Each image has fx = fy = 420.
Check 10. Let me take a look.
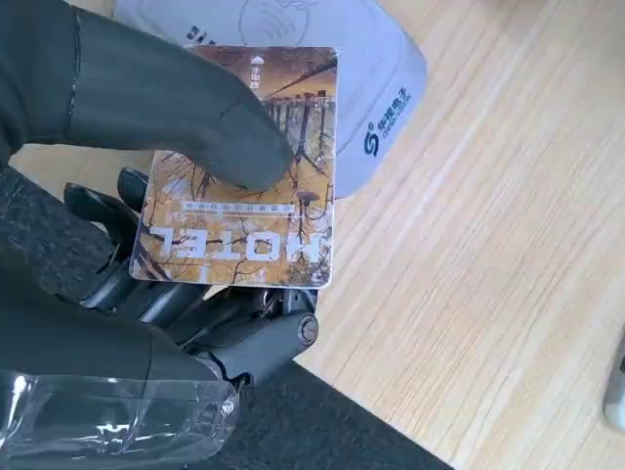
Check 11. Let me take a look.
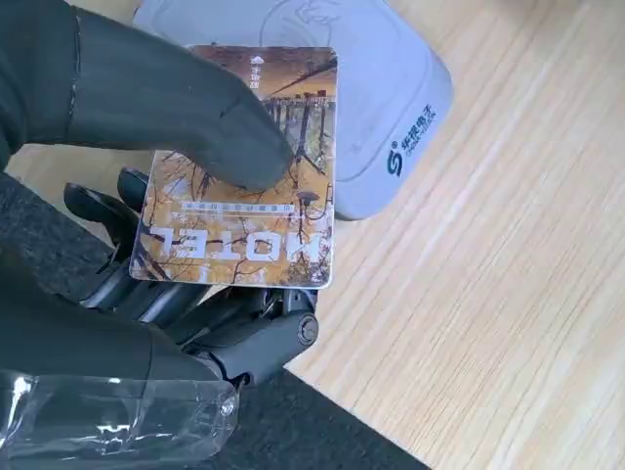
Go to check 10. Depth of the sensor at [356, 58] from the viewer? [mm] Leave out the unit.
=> 173
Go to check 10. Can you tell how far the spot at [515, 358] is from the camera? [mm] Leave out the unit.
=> 233
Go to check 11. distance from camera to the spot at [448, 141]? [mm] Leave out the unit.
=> 200
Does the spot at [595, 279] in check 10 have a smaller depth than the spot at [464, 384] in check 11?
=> no
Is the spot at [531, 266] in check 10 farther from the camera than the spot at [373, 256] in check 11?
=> yes
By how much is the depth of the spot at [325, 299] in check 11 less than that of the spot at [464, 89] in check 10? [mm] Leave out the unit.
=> 34
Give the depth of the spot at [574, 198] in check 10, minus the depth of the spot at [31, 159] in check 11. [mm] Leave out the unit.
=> 94
